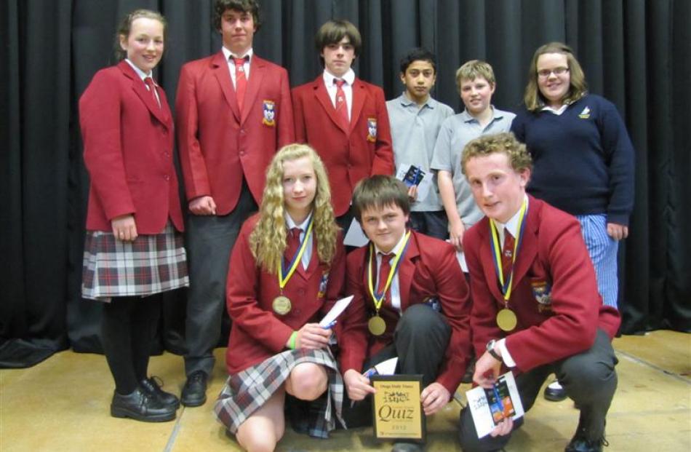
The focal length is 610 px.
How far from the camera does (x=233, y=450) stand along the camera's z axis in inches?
72.0

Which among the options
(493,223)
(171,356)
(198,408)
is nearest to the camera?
(493,223)

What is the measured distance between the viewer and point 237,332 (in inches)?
77.8

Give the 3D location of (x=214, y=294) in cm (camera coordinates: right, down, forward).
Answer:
(-51, 27, 235)

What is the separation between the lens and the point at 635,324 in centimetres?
322

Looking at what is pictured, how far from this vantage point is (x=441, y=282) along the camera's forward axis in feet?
6.50

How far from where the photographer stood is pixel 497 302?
1810 mm

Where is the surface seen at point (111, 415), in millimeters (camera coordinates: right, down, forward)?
(-809, 656, 2096)

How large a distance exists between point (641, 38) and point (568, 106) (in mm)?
1222

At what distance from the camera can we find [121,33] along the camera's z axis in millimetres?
2102

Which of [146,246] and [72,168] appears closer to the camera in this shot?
[146,246]

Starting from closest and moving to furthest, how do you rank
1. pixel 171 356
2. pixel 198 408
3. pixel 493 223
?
1. pixel 493 223
2. pixel 198 408
3. pixel 171 356

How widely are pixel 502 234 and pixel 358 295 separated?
0.52 meters

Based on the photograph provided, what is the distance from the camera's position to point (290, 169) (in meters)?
1.96

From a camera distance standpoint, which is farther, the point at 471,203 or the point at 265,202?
the point at 471,203

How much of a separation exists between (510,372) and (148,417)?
1.20 metres

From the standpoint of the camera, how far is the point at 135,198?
2.02m

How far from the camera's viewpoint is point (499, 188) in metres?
1.71

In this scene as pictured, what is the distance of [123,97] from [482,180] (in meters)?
1.20

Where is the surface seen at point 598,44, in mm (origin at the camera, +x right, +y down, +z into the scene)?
(1317, -944, 3158)

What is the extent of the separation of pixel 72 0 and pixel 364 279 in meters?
1.97

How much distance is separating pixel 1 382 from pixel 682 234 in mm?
3380

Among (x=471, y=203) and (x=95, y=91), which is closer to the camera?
(x=95, y=91)
